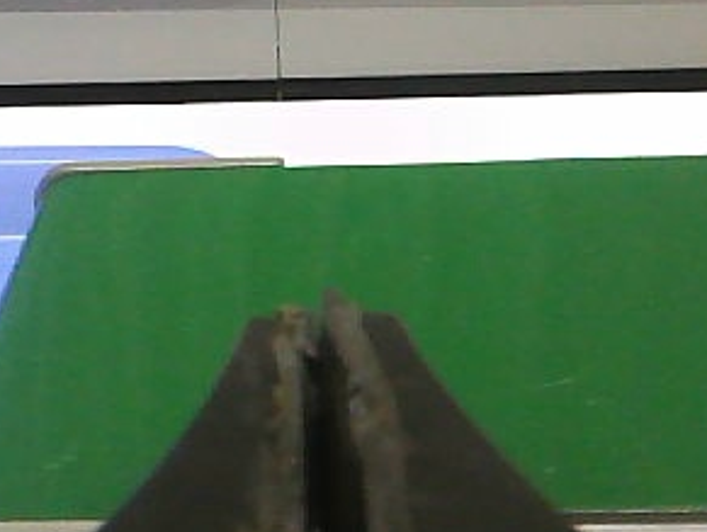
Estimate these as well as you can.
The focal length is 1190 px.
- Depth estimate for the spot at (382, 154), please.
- 20.8 in.
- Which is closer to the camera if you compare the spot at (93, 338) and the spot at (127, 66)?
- The spot at (93, 338).
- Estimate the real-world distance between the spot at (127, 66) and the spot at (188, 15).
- 1.6 in.
